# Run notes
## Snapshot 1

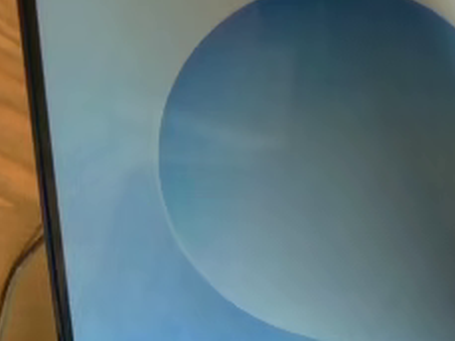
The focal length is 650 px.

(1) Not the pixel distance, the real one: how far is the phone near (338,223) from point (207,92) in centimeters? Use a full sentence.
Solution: Measured in 3D, the distance from the phone near (338,223) to point (207,92) is 2.3 cm.
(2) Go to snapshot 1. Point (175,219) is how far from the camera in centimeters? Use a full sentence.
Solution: The depth of point (175,219) is 8.5 cm.
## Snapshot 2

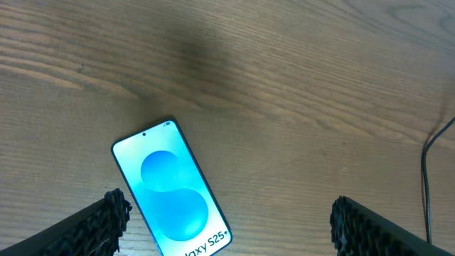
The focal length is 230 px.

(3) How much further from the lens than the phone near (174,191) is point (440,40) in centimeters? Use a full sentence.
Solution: The distance from the camera to point (440,40) minus the distance to the phone near (174,191) comes out to 19.9 cm.
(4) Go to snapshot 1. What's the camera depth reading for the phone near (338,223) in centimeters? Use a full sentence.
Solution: The camera is separated from the phone near (338,223) by 8.2 cm.
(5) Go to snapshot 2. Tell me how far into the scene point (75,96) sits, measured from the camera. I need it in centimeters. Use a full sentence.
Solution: The depth of point (75,96) is 25.1 cm.
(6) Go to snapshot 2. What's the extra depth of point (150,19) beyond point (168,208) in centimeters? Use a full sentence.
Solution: Along the viewing axis, point (150,19) lies beyond point (168,208) by 4.4 cm.
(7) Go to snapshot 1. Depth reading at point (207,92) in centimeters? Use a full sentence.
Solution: In camera coordinates, point (207,92) has a depth of 8.1 cm.
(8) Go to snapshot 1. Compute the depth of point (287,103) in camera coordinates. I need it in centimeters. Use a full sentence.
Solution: The photo places point (287,103) at a depth of 8.0 cm.
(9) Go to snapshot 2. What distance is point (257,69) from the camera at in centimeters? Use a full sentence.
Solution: Measured from the camera, point (257,69) is 32.2 cm away.
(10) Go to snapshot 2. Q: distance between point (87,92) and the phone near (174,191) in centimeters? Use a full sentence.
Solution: Between point (87,92) and the phone near (174,191), the distance is 14.6 cm.
